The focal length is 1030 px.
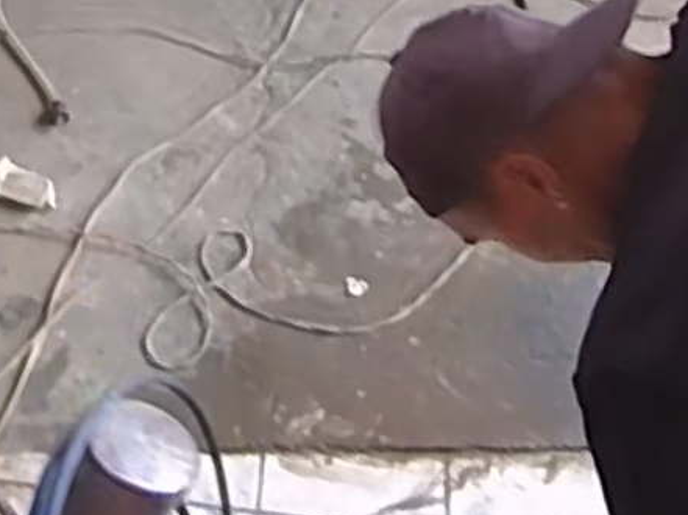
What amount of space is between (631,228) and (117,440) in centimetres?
42.2

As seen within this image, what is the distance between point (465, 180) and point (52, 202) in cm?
128.1

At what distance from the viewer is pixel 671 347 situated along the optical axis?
802 millimetres

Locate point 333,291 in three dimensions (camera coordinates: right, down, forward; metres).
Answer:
(-0.023, 0.061, 1.977)

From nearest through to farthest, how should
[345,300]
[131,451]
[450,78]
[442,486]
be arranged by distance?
[131,451]
[450,78]
[442,486]
[345,300]

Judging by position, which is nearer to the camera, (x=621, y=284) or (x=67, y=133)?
(x=621, y=284)

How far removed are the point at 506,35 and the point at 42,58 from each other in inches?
63.26

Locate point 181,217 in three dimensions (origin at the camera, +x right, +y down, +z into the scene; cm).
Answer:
(-31.9, -7.9, 200.8)

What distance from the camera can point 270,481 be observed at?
1756 millimetres

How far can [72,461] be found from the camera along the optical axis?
641 mm

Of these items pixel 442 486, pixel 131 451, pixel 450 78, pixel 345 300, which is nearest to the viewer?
pixel 131 451

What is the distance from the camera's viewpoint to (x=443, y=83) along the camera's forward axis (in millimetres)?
820

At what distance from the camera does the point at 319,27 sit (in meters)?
2.36

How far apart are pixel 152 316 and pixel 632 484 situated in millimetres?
1198

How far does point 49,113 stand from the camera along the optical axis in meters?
2.10

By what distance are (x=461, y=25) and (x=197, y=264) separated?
119.0cm

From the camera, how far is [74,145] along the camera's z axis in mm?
2063

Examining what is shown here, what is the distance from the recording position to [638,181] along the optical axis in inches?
32.82

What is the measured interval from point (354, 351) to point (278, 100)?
618 mm

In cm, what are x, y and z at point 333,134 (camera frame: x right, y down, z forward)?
(-2.5, -26.2, 219.3)

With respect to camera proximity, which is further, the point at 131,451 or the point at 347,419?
the point at 347,419

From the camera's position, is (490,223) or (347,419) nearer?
(490,223)

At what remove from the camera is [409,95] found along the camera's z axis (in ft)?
2.85
